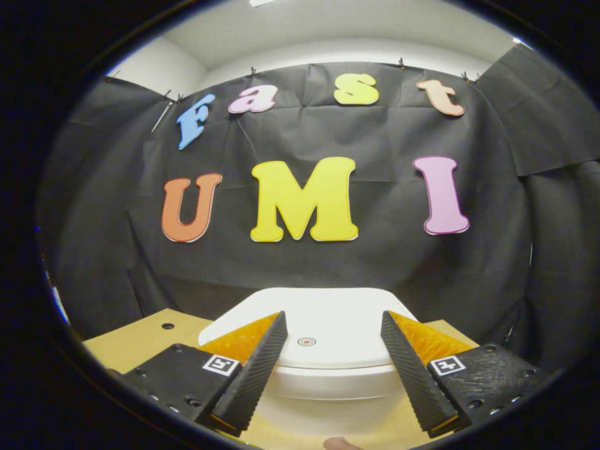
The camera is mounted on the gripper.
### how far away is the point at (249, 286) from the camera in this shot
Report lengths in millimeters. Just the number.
631

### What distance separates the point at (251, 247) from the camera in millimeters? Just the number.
651

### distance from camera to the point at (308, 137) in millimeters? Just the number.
660

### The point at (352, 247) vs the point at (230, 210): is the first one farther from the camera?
no

